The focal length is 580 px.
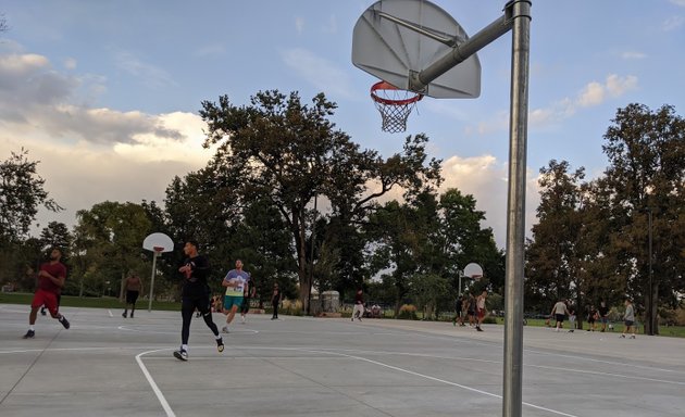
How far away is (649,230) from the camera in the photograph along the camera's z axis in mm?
40281

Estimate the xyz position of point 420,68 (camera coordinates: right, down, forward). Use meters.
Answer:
(0.84, -1.52, 6.29)

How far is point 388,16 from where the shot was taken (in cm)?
615

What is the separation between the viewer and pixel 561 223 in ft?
172

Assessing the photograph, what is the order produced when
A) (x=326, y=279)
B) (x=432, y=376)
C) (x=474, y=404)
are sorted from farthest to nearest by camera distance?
(x=326, y=279) > (x=432, y=376) > (x=474, y=404)

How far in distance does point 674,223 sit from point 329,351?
3760 centimetres

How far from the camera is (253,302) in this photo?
65062 mm

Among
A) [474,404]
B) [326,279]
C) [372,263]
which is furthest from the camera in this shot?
[372,263]

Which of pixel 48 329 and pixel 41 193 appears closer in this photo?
pixel 48 329

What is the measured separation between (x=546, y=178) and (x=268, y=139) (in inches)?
1111

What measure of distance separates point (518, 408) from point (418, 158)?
130 feet

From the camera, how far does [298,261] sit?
4547cm

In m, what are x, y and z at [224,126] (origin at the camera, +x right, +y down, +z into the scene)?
(-8.77, -6.10, 43.03)

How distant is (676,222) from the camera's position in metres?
41.3

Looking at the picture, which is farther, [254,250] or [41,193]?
[254,250]

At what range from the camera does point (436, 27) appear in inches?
239

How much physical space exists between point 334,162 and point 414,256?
9118 mm

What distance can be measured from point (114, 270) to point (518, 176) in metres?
75.3

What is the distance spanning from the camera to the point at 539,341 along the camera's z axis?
2025 centimetres

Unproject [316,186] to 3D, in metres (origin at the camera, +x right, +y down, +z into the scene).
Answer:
(-1.81, -1.58, 41.06)

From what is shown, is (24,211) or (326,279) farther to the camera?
(326,279)

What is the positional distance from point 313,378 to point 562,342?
14.7 m

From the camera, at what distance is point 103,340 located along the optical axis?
40.4 ft
